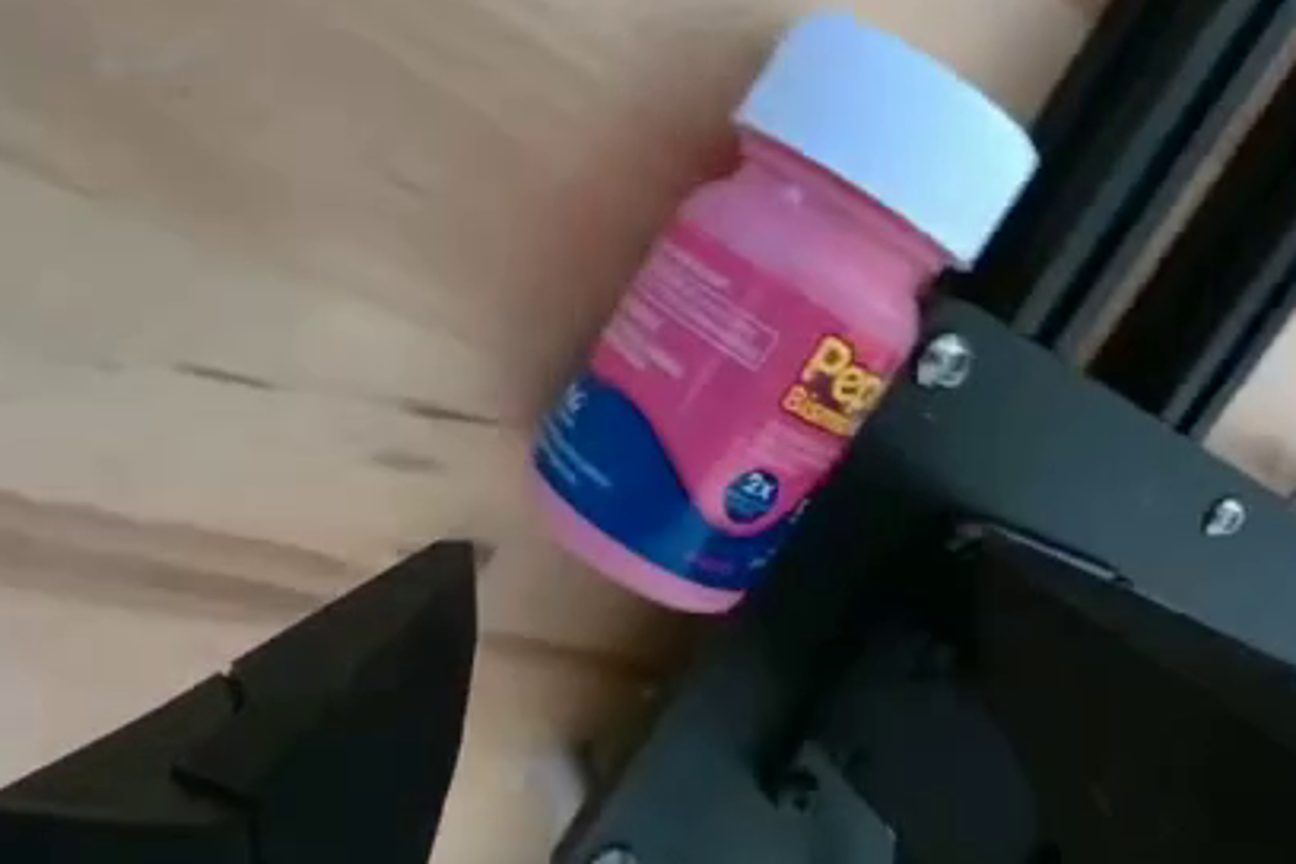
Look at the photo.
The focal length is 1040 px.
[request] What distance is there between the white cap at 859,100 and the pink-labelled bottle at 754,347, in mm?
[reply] around 33 mm
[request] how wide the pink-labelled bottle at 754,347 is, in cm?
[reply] around 3.6 cm
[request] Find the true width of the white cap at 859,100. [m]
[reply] around 0.018 m
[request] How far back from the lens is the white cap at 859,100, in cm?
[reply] around 12.8 cm
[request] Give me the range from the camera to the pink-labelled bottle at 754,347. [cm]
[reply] around 13.2 cm
